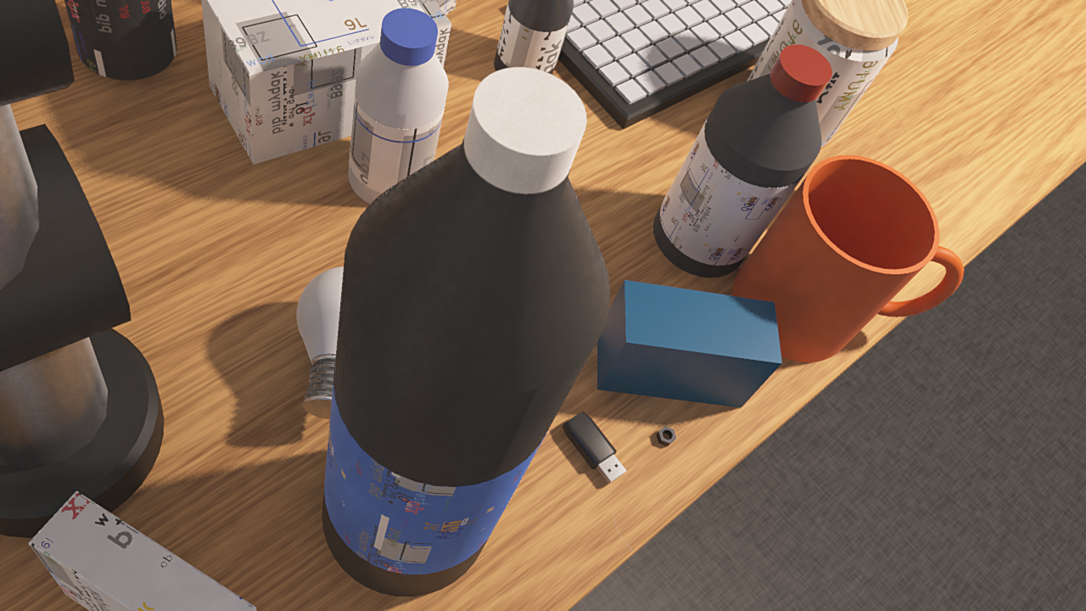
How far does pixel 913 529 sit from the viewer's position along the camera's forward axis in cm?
164.9

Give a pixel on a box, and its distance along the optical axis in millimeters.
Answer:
[295,65], 548 millimeters

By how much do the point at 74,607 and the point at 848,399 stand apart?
1524mm

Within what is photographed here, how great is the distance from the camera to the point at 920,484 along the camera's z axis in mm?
1699

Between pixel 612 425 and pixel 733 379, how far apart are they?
0.075 metres

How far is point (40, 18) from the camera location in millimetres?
232

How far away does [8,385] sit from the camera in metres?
0.378

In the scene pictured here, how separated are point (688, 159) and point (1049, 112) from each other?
1.329 ft

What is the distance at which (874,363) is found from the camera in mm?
1815

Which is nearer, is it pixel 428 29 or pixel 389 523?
pixel 389 523

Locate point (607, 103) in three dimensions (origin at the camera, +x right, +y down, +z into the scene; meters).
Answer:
(0.046, -0.144, 0.684)

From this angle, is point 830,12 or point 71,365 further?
point 830,12

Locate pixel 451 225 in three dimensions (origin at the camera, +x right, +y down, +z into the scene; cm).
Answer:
(-2.5, -2.2, 26.8)

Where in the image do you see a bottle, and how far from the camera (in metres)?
(743, 165), 0.544 metres

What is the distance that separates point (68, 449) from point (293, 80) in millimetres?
239

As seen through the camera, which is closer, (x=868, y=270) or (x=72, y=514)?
(x=72, y=514)

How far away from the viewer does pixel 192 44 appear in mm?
640

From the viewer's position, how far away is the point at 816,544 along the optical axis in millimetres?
1593

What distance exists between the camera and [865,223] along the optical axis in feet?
1.994
